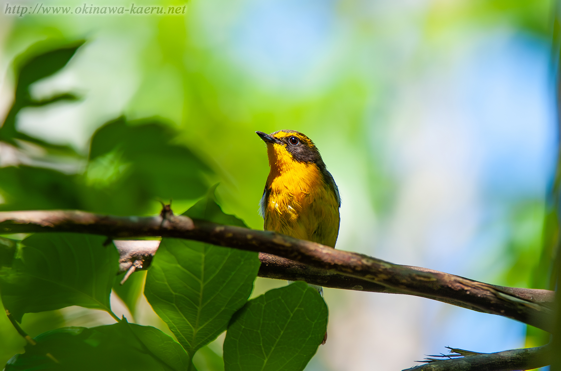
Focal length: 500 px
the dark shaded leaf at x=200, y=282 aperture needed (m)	0.05
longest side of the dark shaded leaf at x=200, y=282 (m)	0.07
